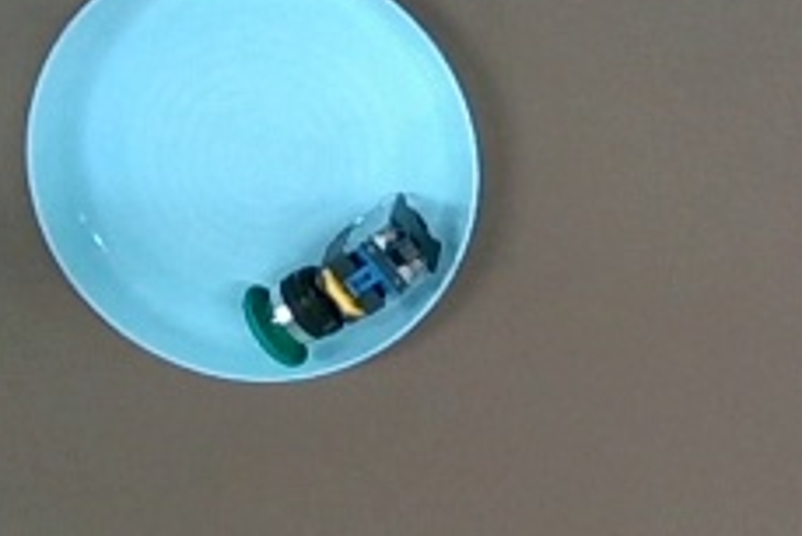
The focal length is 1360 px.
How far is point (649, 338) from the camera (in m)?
0.584
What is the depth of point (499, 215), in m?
0.573
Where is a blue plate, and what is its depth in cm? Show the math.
Pixel: (243, 96)
Edges: (29, 162), (478, 162)
Size in the image = 478 - 29 = 449 px
Physical size ≈ 18.5 cm
Depth = focal length × physical size / size in the image = 1360 × 18.5 / 449 = 56.0 cm
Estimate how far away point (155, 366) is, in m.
0.593
